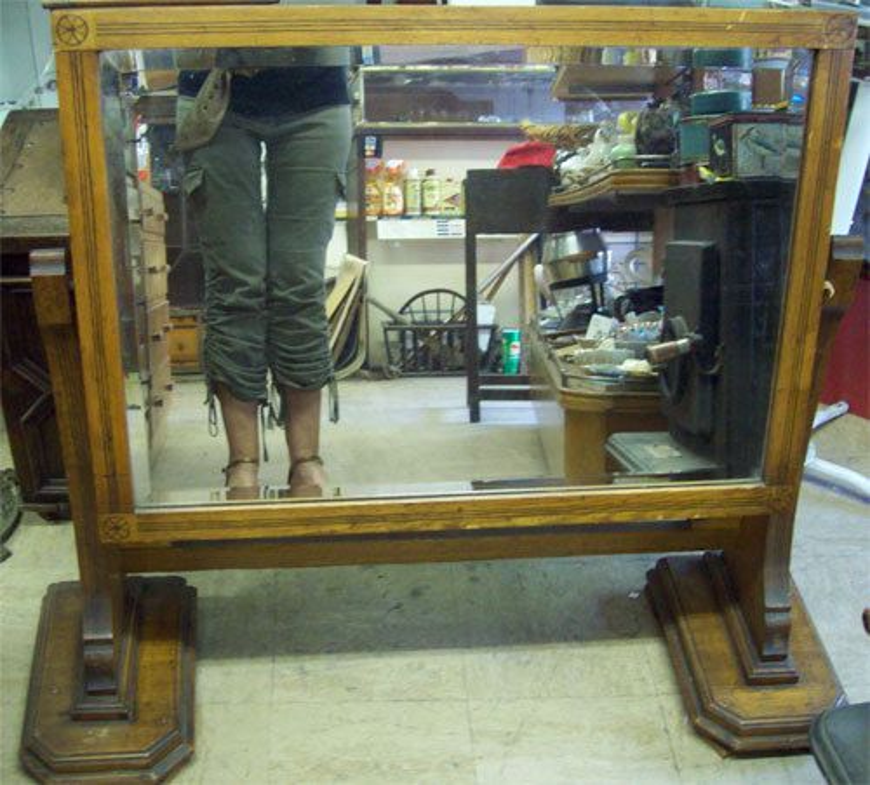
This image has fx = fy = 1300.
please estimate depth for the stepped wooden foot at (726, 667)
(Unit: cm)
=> Close to 177.0 cm.
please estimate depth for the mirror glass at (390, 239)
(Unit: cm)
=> Close to 189.2 cm.
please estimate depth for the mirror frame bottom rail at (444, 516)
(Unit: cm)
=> Close to 167.9 cm.
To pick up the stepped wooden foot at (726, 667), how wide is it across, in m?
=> 0.209 m wide.
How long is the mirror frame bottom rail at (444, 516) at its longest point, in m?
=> Probably 0.891 m.
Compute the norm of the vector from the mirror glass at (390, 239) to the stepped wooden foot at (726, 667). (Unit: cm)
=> ~76.4 cm
